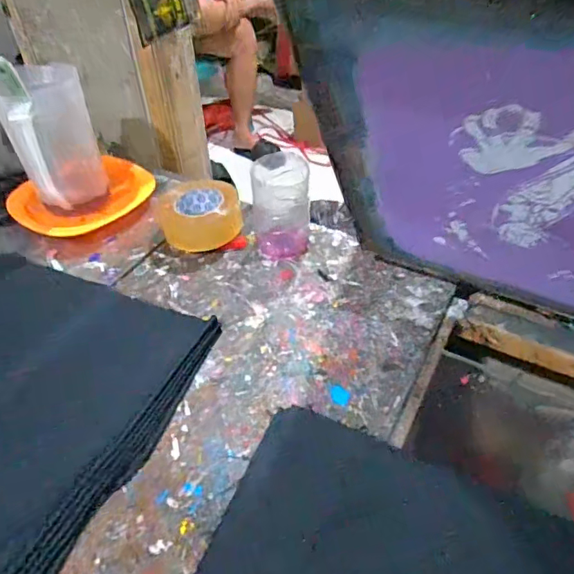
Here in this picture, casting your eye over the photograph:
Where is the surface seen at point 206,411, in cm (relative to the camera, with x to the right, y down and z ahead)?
(-9.2, 14.2, 56.1)

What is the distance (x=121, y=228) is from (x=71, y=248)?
3.23 inches

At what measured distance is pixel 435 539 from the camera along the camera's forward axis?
491 millimetres

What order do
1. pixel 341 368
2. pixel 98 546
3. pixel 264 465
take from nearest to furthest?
1. pixel 98 546
2. pixel 264 465
3. pixel 341 368

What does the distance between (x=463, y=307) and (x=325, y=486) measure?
0.317 metres

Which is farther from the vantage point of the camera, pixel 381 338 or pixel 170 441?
pixel 381 338

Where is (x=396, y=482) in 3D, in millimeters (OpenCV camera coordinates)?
(115, 207, 522)

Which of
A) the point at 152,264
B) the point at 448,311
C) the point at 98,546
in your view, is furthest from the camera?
the point at 152,264

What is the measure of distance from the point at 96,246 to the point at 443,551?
24.65 inches

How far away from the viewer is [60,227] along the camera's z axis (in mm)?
768

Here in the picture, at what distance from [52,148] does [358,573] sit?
710 mm

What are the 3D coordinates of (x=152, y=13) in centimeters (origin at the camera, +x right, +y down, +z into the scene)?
(-20.1, -41.0, 74.0)

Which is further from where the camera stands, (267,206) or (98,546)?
(267,206)

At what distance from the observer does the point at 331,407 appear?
565mm

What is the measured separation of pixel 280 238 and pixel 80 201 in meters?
0.340

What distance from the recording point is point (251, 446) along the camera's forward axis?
531mm

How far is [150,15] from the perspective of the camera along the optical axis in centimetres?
74.0

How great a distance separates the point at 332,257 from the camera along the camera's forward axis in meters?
0.746

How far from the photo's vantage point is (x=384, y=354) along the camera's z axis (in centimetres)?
61.2

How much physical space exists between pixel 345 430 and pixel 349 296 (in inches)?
7.95

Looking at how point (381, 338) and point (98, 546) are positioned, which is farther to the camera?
point (381, 338)

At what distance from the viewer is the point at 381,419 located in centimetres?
55.3

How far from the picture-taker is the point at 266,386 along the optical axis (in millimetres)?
588
